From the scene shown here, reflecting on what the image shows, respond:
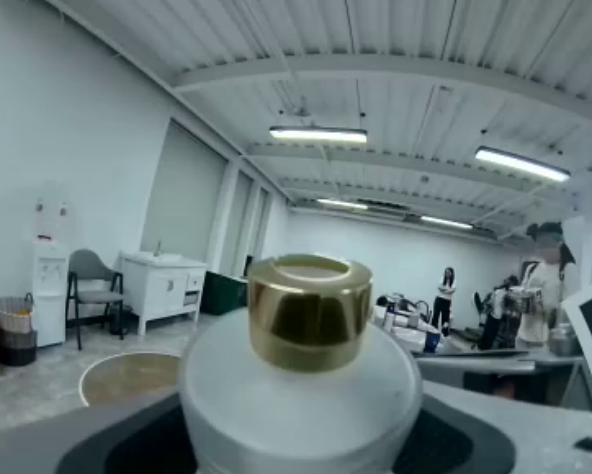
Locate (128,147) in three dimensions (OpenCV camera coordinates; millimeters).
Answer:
(-1731, -969, 2254)

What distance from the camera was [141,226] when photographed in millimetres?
2570

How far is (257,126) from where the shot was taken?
11.727 feet

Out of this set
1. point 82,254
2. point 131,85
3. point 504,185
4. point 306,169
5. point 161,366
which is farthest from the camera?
point 306,169

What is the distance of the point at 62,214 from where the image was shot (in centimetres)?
151.7

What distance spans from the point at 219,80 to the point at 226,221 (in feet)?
8.212

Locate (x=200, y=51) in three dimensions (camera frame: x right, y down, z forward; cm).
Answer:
(-92.2, -186.1, 209.6)

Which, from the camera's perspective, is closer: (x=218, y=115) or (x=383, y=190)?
(x=218, y=115)

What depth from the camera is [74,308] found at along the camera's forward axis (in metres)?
1.825

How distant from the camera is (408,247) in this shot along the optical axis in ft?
18.277

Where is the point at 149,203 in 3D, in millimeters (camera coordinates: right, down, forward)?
(-1813, -449, 2828)

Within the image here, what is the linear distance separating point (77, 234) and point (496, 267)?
299.15 inches

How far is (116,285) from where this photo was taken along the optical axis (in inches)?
82.76

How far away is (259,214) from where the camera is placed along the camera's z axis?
5.571 meters

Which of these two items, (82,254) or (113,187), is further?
(113,187)

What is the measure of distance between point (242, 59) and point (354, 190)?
3.718 meters

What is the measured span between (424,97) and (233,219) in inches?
149.82

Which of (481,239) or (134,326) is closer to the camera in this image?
(134,326)

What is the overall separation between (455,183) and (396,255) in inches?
86.39

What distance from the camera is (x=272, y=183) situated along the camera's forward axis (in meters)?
5.666

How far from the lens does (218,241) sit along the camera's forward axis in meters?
4.189

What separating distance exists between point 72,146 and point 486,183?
497.6 cm

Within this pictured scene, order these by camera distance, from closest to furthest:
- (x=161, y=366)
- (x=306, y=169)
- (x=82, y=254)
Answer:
1. (x=161, y=366)
2. (x=82, y=254)
3. (x=306, y=169)
